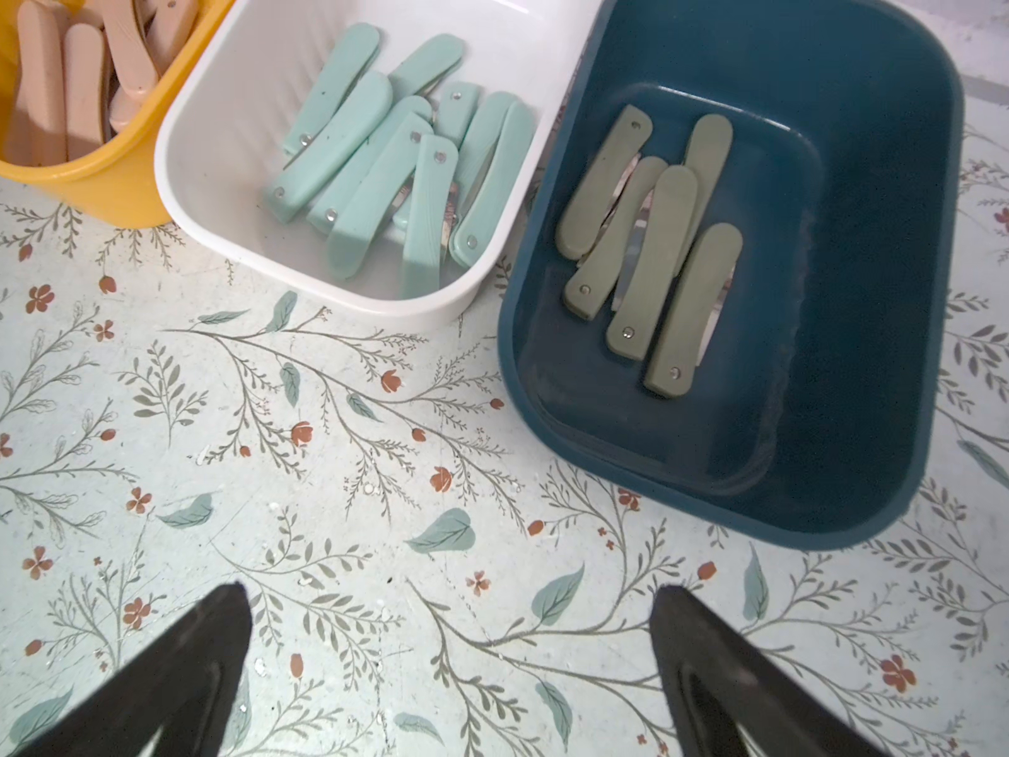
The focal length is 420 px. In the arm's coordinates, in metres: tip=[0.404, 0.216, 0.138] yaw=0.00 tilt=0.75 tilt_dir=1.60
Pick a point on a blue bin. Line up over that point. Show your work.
Blue bin: pixel (790, 445)
Spot straight below the gripper: (459, 552)
Gap right in the picture ≈ 0.164 m
Gap up in the picture ≈ 0.048 m
Picture right, in the arm's axes = (cos(yaw), sin(yaw)) = (cos(0.00), sin(0.00)) = (1.000, 0.000)
Picture up, in the arm's axes = (-sin(yaw), cos(yaw)) = (0.000, 1.000)
Move = gap right × picture right + gap up × picture up = 0.164 × (1.000, 0.000) + 0.048 × (0.000, 1.000) = (0.164, 0.048) m
Target = tip + move = (0.404, 0.216) + (0.164, 0.048) = (0.568, 0.264) m
Length of the move = √(0.164² + 0.048²) = 0.171 m
Lined up to begin with (within 0.02 m)? 0.171 ≥ 0.02, so no
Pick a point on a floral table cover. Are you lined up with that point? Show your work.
Floral table cover: pixel (130, 432)
Spot straight below the gripper: (459, 552)
Gap right in the picture ≈ -0.179 m
Gap up in the picture ≈ 0.055 m
Picture right, in the arm's axes = (cos(yaw), sin(yaw)) = (cos(0.00), sin(0.00)) = (1.000, 0.000)
Picture up, in the arm's axes = (-sin(yaw), cos(yaw)) = (0.000, 1.000)
Move = gap right × picture right + gap up × picture up = -0.179 × (1.000, 0.000) + 0.055 × (0.000, 1.000) = (-0.179, 0.055) m
Target = tip + move = (0.404, 0.216) + (-0.179, 0.055) = (0.225, 0.271) m
Length of the move = √((-0.179)² + 0.055²) = 0.187 m
Lined up (within 0.02 m)? 0.187 ≥ 0.02, so no
